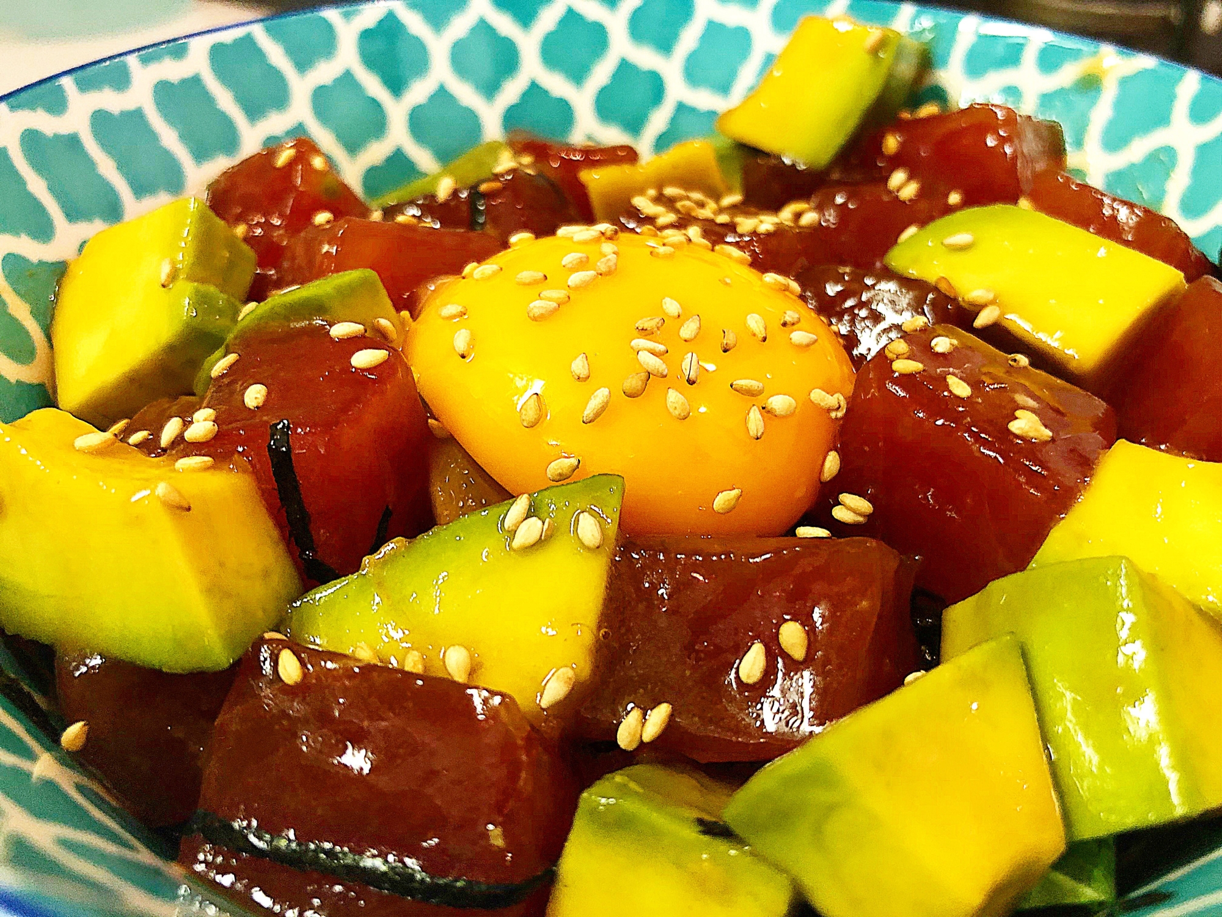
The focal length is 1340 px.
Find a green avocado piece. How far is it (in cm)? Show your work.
Position in the image: (482, 596)
Endpoints: (292, 636), (610, 565)
Size in the image = √((610 - 292)² + (636 - 565)²) = 326 px
Real size ≈ 2.5 cm
Distance = focal length · real size / size in the image = 1340 · 2.5 / 326 = 10.3 cm
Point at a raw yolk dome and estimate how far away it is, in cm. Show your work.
Position in the image: (638, 378)
Endpoints: (414, 326), (832, 425)
Size in the image = √((832 - 414)² + (425 - 326)²) = 430 px
Real size ≈ 3.9 cm
Distance = focal length · real size / size in the image = 1340 · 3.9 / 430 = 12.2 cm
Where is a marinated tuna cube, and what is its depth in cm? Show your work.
Position in the image: (745, 642)
Endpoints: (596, 673), (907, 607)
Size in the image = √((907 - 596)² + (673 - 607)²) = 318 px
Real size ≈ 2.5 cm
Distance = focal length · real size / size in the image = 1340 · 2.5 / 318 = 10.5 cm
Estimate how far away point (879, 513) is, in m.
0.121
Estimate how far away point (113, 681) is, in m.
0.107
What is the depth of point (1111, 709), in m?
0.098
